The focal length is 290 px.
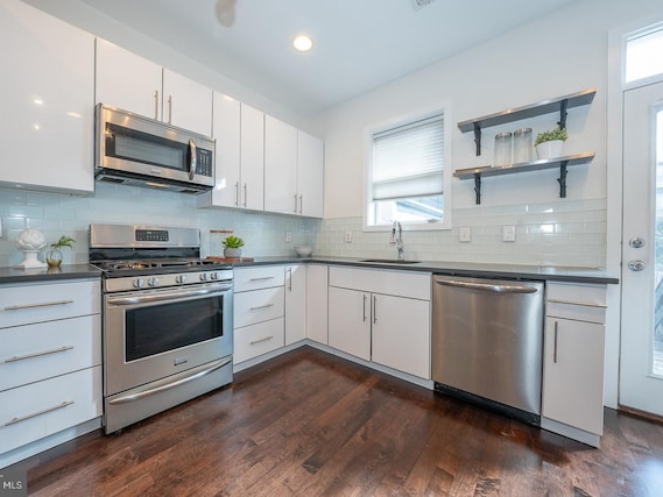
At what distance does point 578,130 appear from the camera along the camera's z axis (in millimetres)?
2043

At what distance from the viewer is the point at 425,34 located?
231 centimetres

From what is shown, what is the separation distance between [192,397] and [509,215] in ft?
8.71

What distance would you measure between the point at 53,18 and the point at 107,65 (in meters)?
0.29

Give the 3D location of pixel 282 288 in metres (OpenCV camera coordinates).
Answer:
(-0.46, 0.37, 2.64)

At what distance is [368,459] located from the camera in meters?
1.43

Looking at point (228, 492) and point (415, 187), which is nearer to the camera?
point (228, 492)

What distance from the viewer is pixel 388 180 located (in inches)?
122

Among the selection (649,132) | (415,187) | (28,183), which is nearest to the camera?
(28,183)

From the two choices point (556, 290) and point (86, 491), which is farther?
point (556, 290)

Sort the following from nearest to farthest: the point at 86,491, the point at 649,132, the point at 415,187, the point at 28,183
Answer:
the point at 86,491 → the point at 28,183 → the point at 649,132 → the point at 415,187

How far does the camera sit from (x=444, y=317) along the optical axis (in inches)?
78.6

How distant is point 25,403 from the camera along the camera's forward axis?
4.22 feet

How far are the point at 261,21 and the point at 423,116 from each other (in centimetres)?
161

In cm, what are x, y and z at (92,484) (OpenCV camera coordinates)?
(-104, 102, 120)

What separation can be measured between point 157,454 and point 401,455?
122 centimetres

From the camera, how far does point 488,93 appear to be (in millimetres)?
2404

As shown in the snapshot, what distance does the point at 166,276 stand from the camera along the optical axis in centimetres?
175

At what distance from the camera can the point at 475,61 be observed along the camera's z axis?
2.46 m

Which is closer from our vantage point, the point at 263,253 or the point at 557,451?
the point at 557,451

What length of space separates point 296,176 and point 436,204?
1478mm

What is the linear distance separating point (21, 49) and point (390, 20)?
228 cm

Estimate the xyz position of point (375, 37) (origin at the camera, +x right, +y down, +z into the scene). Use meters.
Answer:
(0.35, -1.69, 2.33)
